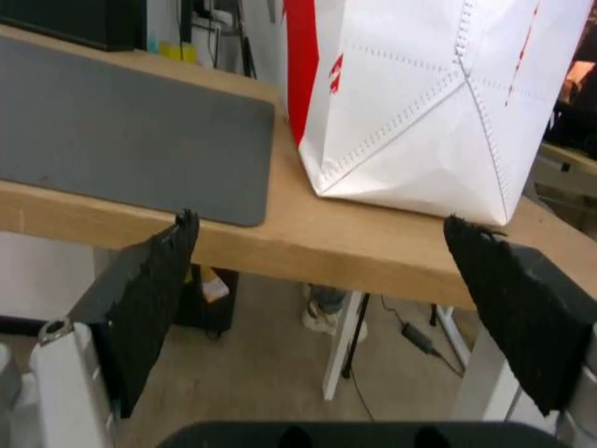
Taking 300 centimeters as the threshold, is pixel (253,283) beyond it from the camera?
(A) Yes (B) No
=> (B) No
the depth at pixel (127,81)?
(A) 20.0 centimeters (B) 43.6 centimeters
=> (B) 43.6 centimeters
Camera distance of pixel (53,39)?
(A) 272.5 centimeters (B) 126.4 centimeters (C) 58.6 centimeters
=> (C) 58.6 centimeters
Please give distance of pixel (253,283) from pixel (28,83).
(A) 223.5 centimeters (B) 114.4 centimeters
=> (B) 114.4 centimeters
